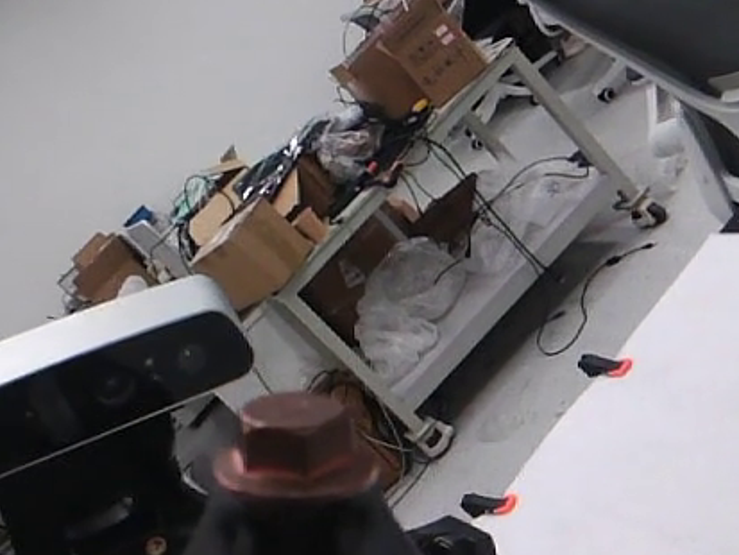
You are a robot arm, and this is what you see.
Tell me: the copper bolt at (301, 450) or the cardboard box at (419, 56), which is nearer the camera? The copper bolt
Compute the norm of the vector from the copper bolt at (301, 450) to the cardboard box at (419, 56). 238.9 cm
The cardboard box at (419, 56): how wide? 30.2 cm
